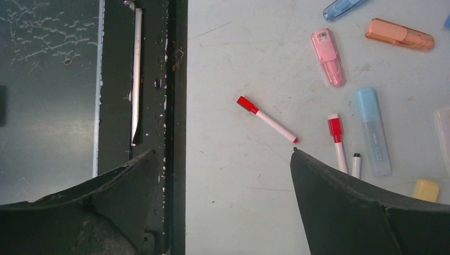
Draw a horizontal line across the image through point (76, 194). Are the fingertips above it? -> Yes.
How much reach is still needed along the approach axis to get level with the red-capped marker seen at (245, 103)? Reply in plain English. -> 0.158 m ahead.
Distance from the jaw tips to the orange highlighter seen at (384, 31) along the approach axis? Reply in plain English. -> Approx. 0.215 m.
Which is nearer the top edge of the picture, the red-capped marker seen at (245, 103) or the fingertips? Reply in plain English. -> The red-capped marker seen at (245, 103) is closer to the top edge than the fingertips.
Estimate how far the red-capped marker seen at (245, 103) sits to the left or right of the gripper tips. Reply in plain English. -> It comes to 0.030 m right.
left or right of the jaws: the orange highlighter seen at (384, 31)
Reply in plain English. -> For the orange highlighter seen at (384, 31), it's right.
